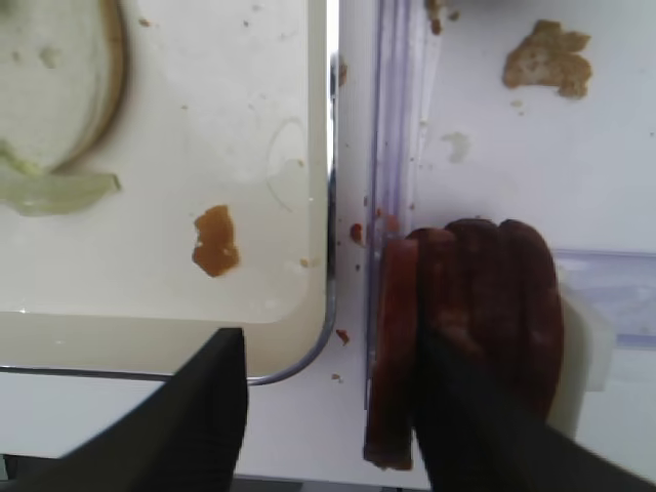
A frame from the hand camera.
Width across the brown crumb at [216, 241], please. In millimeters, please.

14 millimeters

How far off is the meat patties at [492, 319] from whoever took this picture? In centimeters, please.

12.2 centimeters

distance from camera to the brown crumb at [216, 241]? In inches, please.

7.0 inches

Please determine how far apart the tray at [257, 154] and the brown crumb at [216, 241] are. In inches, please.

1.4 inches

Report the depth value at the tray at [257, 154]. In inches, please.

6.6 inches

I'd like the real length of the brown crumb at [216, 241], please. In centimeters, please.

2.4 centimeters

